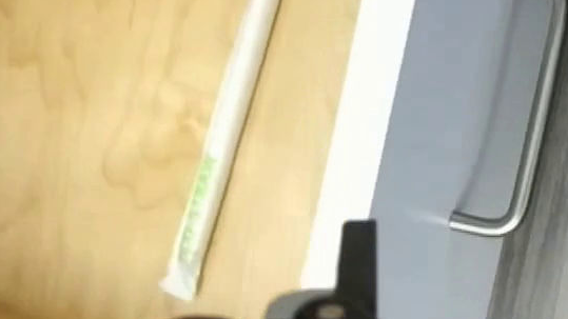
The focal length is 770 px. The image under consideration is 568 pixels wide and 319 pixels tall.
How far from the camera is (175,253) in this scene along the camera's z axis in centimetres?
40.7

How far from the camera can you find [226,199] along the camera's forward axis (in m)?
0.400

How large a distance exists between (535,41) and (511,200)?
0.076 m

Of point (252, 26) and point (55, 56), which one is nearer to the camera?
point (252, 26)

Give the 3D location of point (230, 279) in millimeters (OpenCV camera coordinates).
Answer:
(-26, 60, 392)

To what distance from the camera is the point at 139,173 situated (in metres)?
0.432

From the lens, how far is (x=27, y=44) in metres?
0.483

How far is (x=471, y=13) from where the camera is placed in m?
0.285

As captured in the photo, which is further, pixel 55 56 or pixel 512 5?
pixel 55 56

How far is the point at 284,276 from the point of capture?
375 millimetres

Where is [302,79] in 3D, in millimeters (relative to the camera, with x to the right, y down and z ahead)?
(10, -39, 381)

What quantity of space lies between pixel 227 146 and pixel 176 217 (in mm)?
50

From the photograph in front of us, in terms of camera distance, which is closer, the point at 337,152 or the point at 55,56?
the point at 337,152

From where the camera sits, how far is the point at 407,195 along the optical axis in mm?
270

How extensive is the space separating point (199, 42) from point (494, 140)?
0.562ft

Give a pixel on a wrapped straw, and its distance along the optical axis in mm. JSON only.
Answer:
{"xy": [246, 67], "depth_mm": 393}

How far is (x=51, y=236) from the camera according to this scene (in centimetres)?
46.1

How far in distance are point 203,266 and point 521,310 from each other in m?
0.778
